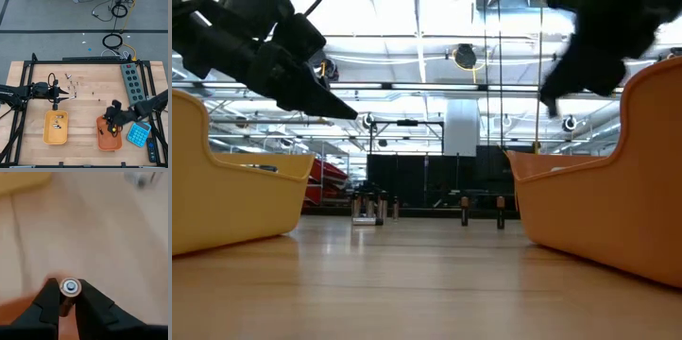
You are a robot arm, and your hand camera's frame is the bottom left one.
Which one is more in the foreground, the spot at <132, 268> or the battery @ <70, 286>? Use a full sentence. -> Of the spot at <132, 268> and the battery @ <70, 286>, nearest the camera position is the battery @ <70, 286>.
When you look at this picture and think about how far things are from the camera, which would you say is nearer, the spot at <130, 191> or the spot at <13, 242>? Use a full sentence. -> Out of the spot at <130, 191> and the spot at <13, 242>, closest to the camera is the spot at <13, 242>.
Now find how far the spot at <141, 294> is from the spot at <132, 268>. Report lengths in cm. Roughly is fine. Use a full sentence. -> distance from the spot at <132, 268> to the spot at <141, 294> is roughly 3cm
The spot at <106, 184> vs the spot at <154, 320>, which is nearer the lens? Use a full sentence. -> Out of the spot at <106, 184> and the spot at <154, 320>, closest to the camera is the spot at <154, 320>.
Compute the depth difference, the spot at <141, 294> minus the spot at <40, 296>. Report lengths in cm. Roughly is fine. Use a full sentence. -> How much farther the spot at <141, 294> is than the spot at <40, 296> from the camera: 17cm.
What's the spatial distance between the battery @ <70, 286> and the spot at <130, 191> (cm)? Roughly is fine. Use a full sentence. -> Going straight from the battery @ <70, 286> to the spot at <130, 191> covers 27cm.
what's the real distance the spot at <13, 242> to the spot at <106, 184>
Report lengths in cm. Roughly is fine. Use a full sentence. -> distance from the spot at <13, 242> to the spot at <106, 184> is roughly 18cm
